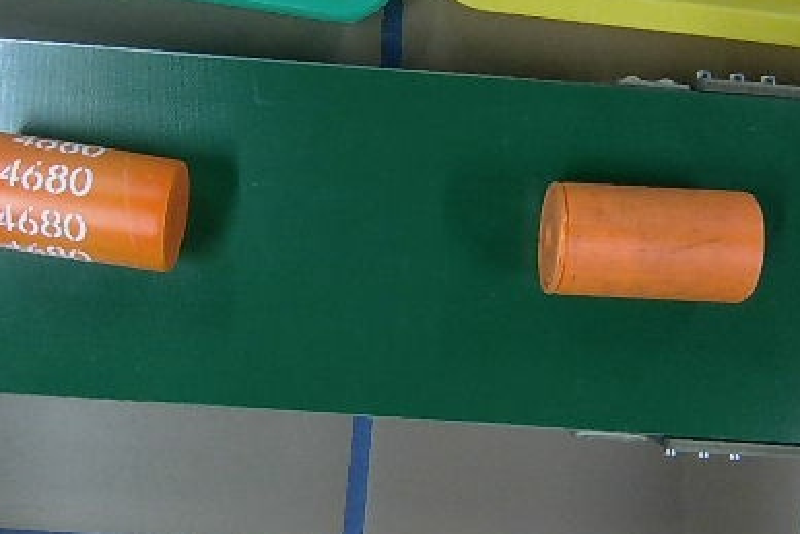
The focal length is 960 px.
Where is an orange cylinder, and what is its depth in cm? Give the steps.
Location: (52, 196)
Edges: (63, 256), (80, 145)
Span in the image = √((80 − 63)² + (256 − 145)²) = 112 px
True span ≈ 4.5 cm
Distance from the camera = focal length × true span / span in the image = 960 × 4.5 / 112 = 38.6 cm
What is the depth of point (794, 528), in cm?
49.9
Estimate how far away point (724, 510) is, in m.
0.497
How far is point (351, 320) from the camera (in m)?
0.413
